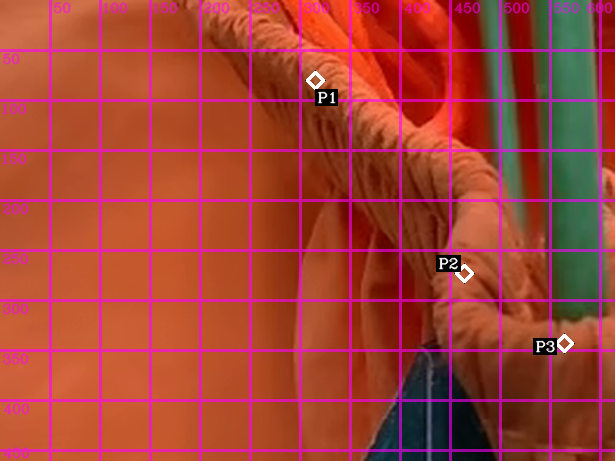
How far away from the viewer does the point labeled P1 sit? Approximately 9.9 centimetres.
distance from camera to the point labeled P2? Approximately 6.8 centimetres.
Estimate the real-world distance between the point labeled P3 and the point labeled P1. Approximately 5.0 centimetres.
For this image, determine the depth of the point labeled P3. Approximately 5.8 centimetres.
